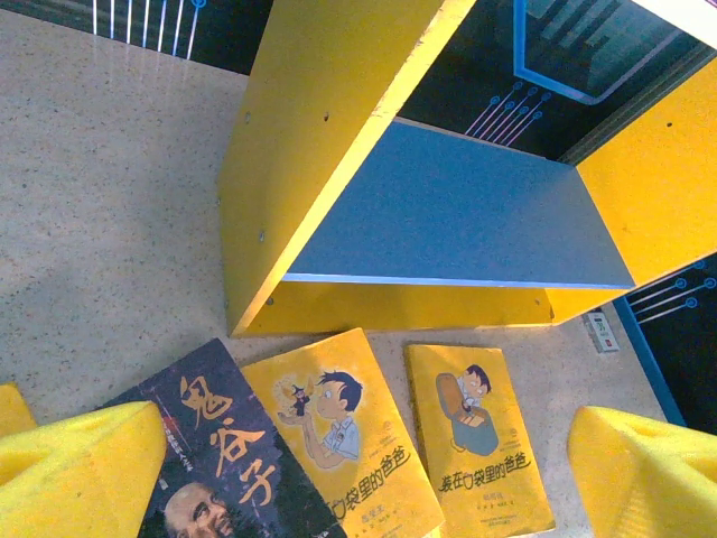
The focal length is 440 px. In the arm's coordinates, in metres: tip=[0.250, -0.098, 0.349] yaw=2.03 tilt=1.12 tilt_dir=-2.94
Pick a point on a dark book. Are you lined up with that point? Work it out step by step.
Dark book: at (232, 481)
Spot straight below the gripper: (167, 514)
Error right in the picture ≈ 0.045 m
Error up in the picture ≈ 0.026 m
Picture right, in the arm's axes = (cos(yaw), sin(yaw)) = (cos(2.03), sin(2.03)) = (-0.443, 0.896)
Picture up, in the arm's axes = (-sin(yaw), cos(yaw)) = (-0.896, -0.443)
Move = error right × picture right + error up × picture up = 0.045 × (-0.443, 0.896) + 0.026 × (-0.896, -0.443) = (-0.043, 0.029) m
New position = tip + move = (0.250, -0.098) + (-0.043, 0.029) = (0.207, -0.069) m
Length of the move = √((-0.043)² + 0.029²) = 0.052 m
Lined up (within 0.02 m)? 0.052 ≥ 0.02, so no
